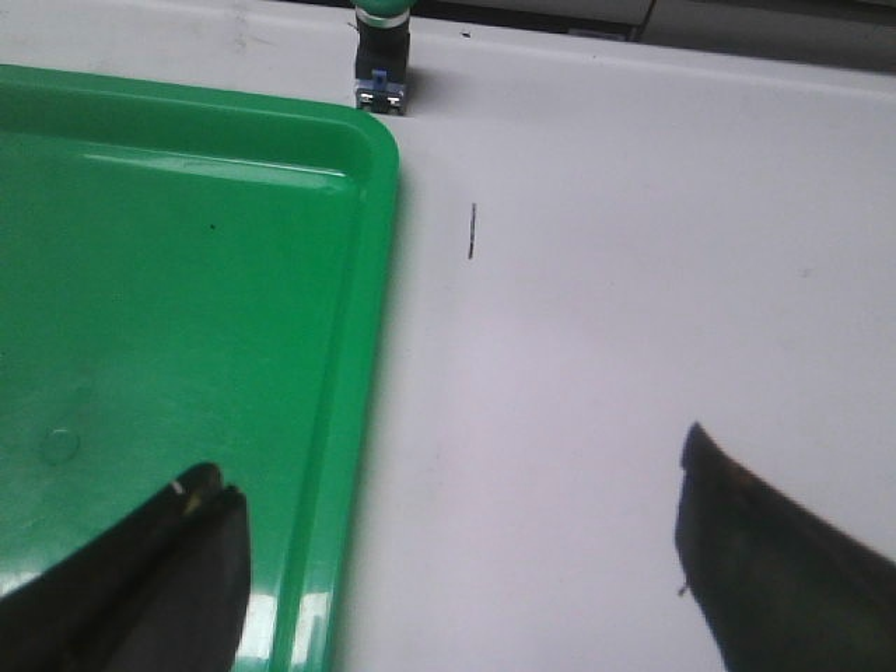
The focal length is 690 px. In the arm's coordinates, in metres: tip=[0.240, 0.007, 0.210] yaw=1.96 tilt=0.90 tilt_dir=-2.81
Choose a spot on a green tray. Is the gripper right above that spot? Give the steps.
Green tray: at (198, 234)
Where the gripper would land: (433, 641)
Gap right in the picture ≈ -0.122 m
Gap up in the picture ≈ 0.194 m
Picture right, in the arm's axes = (cos(yaw), sin(yaw)) = (cos(1.96), sin(1.96)) = (-0.379, 0.925)
Picture up, in the arm's axes = (-sin(yaw), cos(yaw)) = (-0.925, -0.379)
Move = gap right × picture right + gap up × picture up = -0.122 × (-0.379, 0.925) + 0.194 × (-0.925, -0.379) = (-0.133, -0.186) m
New position = tip + move = (0.240, 0.007) + (-0.133, -0.186) = (0.107, -0.179) m
Distance to move = √((-0.133)² + (-0.186)²) = 0.229 m
Lined up (within 0.02 m)? 0.229 ≥ 0.02, so no
